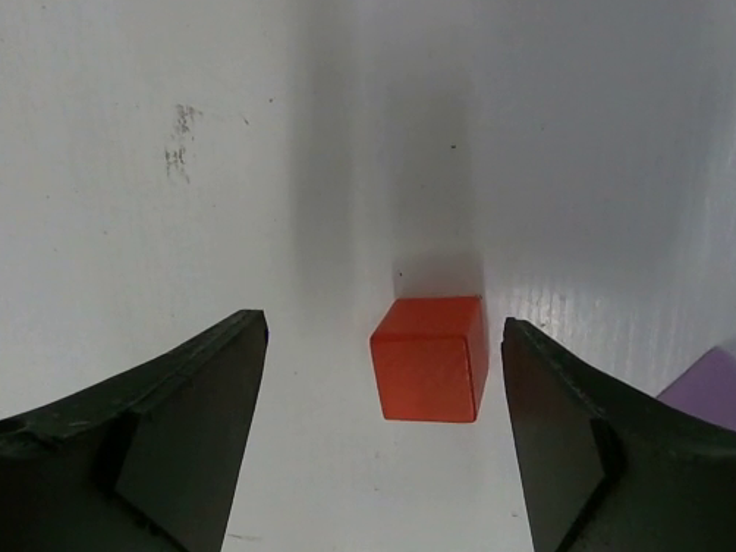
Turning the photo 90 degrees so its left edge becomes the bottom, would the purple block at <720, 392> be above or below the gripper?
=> above
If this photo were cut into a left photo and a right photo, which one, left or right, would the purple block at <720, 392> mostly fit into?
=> right
